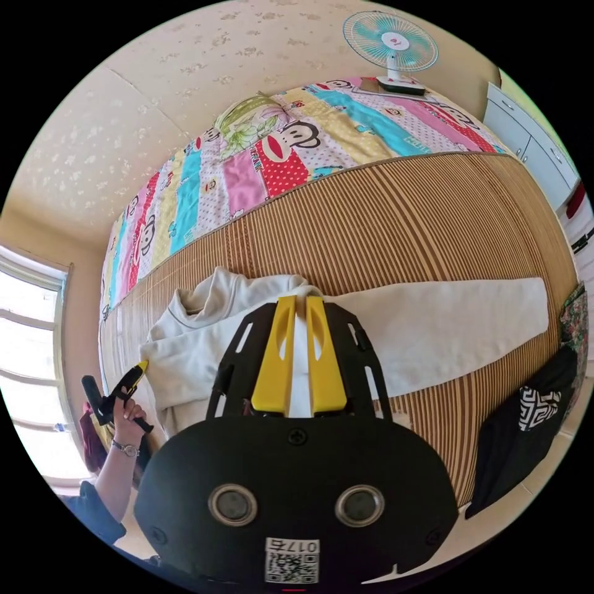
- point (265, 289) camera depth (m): 0.282
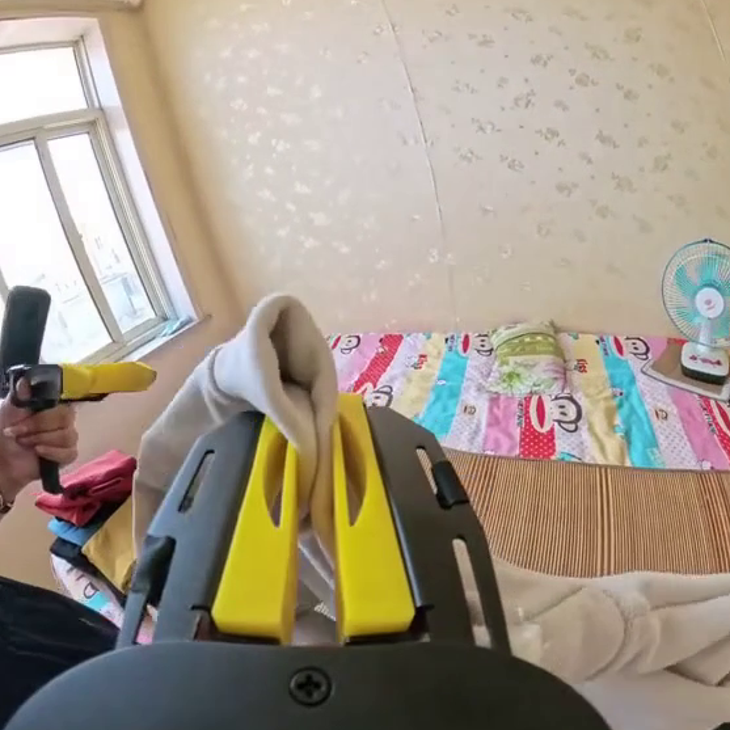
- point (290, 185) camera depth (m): 1.773
